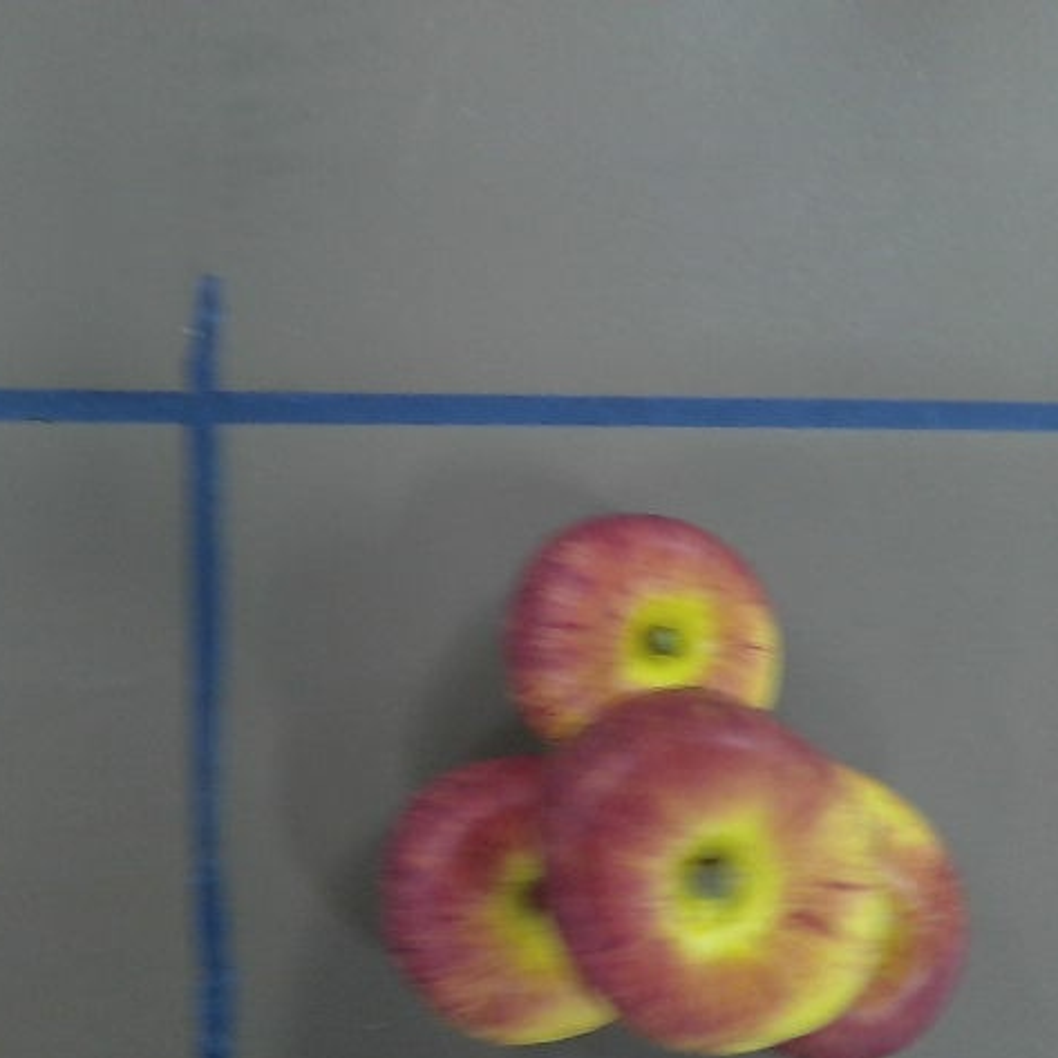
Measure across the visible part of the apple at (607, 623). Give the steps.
Physical size: about 8.0 cm
Opposite edges: (507, 640), (767, 598)
Size in pixels = sqrt((767 - 507)^2 + (640 - 598)^2) = 263 px
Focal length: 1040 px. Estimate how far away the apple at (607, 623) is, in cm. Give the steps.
Distance = focal length * physical size / size in pixels = 1040 * 8.0 / 263 = 31.6 cm
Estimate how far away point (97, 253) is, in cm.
34.3
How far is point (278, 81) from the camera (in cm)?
35.3
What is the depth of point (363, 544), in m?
0.34
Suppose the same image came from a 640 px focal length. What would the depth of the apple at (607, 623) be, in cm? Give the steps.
Distance = focal length * physical size / size in pixels = 640 * 8.0 / 263 = 19.5 cm
